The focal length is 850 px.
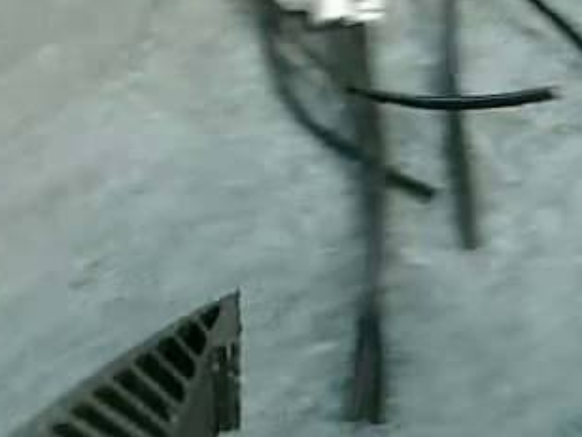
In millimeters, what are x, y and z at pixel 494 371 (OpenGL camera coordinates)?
(59, -44, -249)

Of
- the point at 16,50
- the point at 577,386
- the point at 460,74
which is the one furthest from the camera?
the point at 16,50

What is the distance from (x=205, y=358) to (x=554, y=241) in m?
0.170

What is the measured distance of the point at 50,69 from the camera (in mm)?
303

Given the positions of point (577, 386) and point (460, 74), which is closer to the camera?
point (577, 386)

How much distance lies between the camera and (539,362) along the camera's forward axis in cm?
24.8

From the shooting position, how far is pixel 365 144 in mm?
270

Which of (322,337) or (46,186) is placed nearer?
(322,337)

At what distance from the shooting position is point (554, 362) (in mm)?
247

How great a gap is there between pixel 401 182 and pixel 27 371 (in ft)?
0.434

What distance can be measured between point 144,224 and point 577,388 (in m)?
0.141

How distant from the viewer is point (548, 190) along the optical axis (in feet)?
0.862

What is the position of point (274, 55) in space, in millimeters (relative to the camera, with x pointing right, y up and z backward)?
(-5, 55, -289)

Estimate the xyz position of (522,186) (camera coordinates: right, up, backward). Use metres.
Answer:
(0.071, 0.010, -0.264)

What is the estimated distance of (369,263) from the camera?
263 millimetres

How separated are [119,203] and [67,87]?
0.050 metres

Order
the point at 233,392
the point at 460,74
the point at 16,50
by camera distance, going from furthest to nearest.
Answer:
the point at 16,50 > the point at 460,74 > the point at 233,392

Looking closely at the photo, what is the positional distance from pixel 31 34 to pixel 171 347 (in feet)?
0.731

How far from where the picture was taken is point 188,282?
27.1 cm

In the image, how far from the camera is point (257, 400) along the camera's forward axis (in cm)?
25.7

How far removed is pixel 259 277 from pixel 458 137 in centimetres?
7.6

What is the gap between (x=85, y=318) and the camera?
272 millimetres
